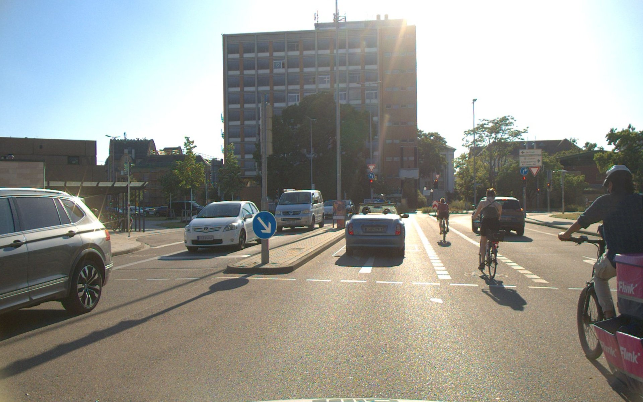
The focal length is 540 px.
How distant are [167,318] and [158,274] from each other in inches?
189

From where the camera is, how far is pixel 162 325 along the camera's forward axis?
675 cm

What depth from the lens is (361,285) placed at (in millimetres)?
9709

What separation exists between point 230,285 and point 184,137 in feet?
100.0

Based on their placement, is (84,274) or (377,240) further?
(377,240)

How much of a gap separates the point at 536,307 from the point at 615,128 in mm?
82679

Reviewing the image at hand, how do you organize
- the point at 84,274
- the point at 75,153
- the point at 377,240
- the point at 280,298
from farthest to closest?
the point at 75,153 > the point at 377,240 > the point at 280,298 > the point at 84,274

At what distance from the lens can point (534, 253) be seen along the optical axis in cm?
1562

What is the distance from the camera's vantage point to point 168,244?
20229 millimetres

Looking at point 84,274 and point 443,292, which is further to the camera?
point 443,292

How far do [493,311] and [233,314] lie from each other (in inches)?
141

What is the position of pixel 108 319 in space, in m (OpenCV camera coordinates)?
(-2.85, 1.51, 7.06)

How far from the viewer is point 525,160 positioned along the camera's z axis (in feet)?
141

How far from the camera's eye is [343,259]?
14.0 metres

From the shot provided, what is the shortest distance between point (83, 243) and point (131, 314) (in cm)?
114

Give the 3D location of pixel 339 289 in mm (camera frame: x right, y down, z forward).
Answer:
(221, 1509, 9357)

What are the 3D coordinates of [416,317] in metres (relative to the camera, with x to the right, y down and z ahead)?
(1.20, 1.52, 7.20)

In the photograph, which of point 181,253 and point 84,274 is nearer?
point 84,274

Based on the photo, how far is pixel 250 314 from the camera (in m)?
7.28

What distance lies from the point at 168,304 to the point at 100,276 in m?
1.04

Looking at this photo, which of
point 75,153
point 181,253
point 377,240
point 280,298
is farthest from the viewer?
point 75,153

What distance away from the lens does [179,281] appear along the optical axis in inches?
411

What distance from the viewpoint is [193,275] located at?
11.3m
